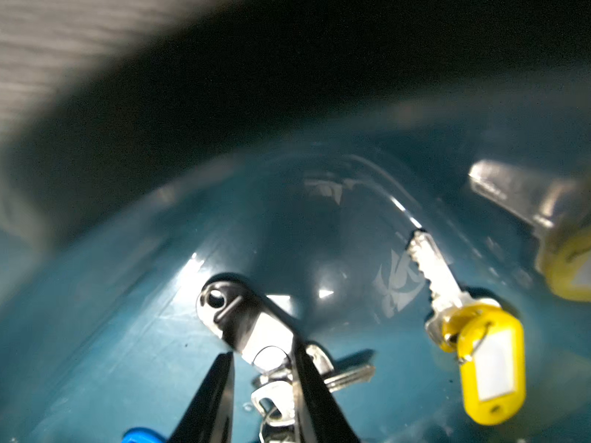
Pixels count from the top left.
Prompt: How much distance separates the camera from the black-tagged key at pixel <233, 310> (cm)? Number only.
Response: 9.6

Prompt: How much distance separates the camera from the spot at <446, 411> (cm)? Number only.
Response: 12.4

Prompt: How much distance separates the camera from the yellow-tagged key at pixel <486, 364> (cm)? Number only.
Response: 10.0

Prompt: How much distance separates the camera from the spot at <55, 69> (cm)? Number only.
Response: 6.5

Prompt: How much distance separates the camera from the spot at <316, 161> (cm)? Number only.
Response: 7.9

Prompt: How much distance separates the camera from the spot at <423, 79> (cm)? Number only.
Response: 7.3

